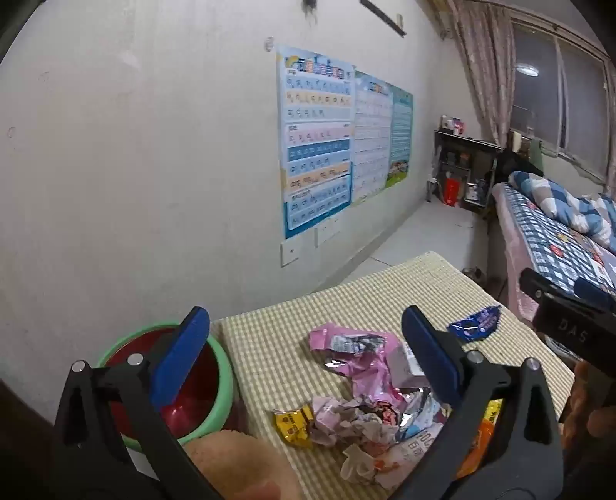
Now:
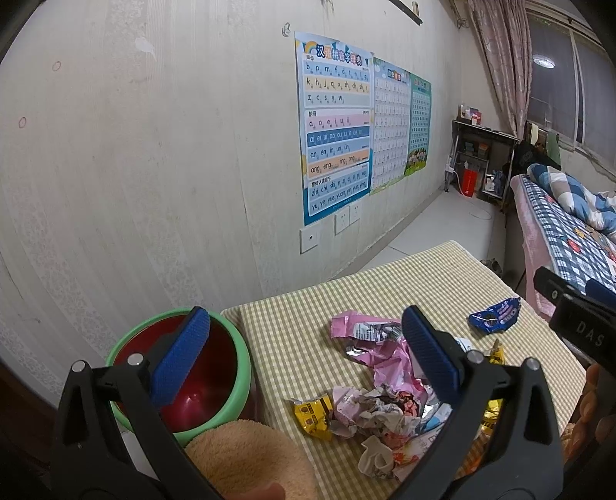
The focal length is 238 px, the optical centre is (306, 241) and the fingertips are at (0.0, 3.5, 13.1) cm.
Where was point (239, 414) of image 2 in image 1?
[223, 424]
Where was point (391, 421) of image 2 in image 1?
[369, 430]
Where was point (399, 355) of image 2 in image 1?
[376, 366]
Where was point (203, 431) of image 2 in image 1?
[188, 440]
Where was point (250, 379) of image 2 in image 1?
[232, 391]
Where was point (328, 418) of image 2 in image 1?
[309, 428]
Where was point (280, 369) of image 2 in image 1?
[261, 381]
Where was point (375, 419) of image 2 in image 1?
[353, 428]
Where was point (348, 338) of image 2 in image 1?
[327, 350]
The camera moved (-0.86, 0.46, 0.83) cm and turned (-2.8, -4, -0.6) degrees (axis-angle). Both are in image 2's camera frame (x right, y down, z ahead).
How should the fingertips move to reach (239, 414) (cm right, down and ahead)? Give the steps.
Match in image 1: (223, 424)
Lens distortion: too large to triangulate
Depth ≈ 23.4 cm
Right of the camera ≈ -8.6 cm
Down from the camera ≈ 21.9 cm
Offset = (right, down, depth) - fingertips = (-8.6, 21.9, 23.4) - (0.0, 3.5, 13.1) = (-8.6, 18.4, 10.3) cm
If I closed now, would that point be between the fingertips? no
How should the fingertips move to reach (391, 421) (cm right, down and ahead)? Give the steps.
Match in image 1: (369, 430)
Lens distortion: too large to triangulate
Depth ≈ 18.0 cm
Right of the camera ≈ 8.6 cm
Down from the camera ≈ 18.4 cm
Offset = (right, down, depth) - fingertips = (8.6, 18.4, 18.0) - (0.0, 3.5, 13.1) = (8.6, 14.9, 4.9) cm
If I closed now, would that point be between the fingertips? no
